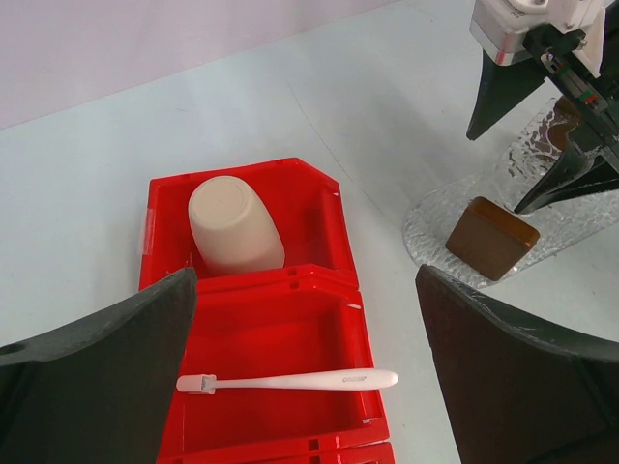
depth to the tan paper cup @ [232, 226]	31.8cm.
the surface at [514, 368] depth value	8.0cm.
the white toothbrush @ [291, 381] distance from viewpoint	28.8cm.
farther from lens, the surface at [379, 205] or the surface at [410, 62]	The surface at [410, 62].
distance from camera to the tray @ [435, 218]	40.2cm.
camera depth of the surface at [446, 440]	30.4cm.
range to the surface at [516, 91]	33.1cm.
